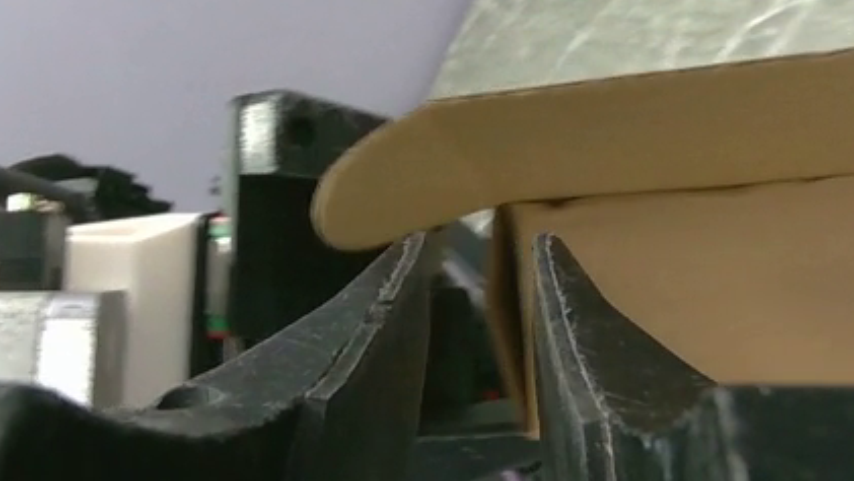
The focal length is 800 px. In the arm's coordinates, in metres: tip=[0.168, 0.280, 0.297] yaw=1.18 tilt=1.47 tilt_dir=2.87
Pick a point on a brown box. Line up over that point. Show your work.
Brown box: at (781, 212)
Spot straight below the gripper: (696, 324)
Error right in the image ~ 0.024 m
Error up in the image ~ 0.022 m
Image right, in the arm's axes = (cos(yaw), sin(yaw)) = (cos(1.18), sin(1.18)) = (0.381, 0.925)
Image up, in the arm's axes = (-sin(yaw), cos(yaw)) = (-0.925, 0.381)
Move = error right * image right + error up * image up = 0.024 * (0.381, 0.925) + 0.022 * (-0.925, 0.381) = (-0.011, 0.031) m
New position = tip + move = (0.168, 0.280) + (-0.011, 0.031) = (0.157, 0.311) m
Length of the move = sqrt((-0.011)**2 + 0.031**2) = 0.033 m
Lined up before the move (within 0.02 m)? 0.033 >= 0.02, so no
